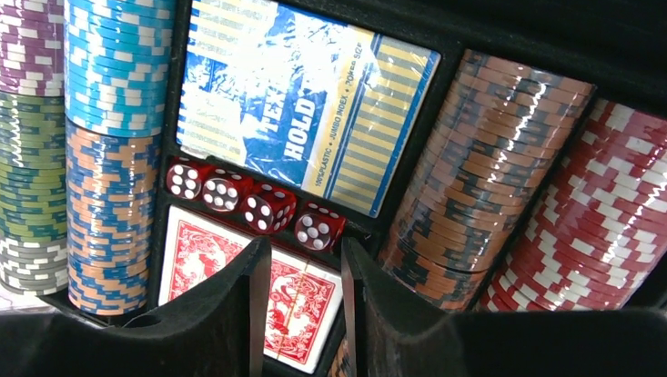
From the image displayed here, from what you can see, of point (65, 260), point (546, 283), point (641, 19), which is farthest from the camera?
point (65, 260)

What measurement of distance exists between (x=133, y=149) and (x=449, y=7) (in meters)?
0.129

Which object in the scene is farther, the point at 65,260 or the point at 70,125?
the point at 65,260

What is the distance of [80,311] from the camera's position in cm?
19.6

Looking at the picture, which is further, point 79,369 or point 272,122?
point 272,122

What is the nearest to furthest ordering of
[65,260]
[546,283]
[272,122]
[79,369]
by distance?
[79,369] < [546,283] < [272,122] < [65,260]

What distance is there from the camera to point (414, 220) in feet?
0.453

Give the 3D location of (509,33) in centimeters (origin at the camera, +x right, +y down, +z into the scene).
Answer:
(4.9, -4.3, 11.1)

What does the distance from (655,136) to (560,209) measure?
32 mm

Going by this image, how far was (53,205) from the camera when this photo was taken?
18.3 centimetres

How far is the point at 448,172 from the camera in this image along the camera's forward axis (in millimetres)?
128

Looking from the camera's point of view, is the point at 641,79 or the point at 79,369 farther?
the point at 641,79

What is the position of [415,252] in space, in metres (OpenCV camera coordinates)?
(0.029, 0.023, 0.139)

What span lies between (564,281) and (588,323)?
109mm

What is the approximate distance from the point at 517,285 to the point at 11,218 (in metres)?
0.221

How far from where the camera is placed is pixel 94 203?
0.539 feet

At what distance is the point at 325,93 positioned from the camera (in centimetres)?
14.3

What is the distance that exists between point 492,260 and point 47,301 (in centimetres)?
22.0

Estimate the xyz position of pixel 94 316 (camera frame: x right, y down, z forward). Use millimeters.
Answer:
(-122, 66, 195)

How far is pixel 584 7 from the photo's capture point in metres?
0.106

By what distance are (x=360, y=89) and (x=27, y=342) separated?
0.123 meters

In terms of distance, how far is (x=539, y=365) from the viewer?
1.26 inches

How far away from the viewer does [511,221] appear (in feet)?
0.431
